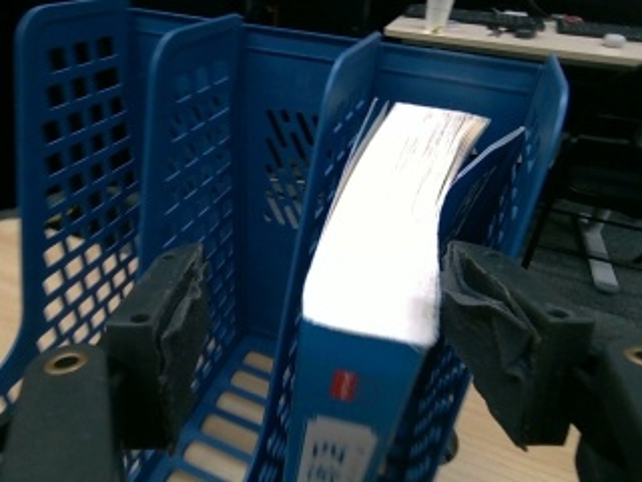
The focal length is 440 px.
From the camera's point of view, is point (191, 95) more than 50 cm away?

no

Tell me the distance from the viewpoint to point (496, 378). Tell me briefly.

Close to 8.0 cm.

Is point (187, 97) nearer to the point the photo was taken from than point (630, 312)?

yes

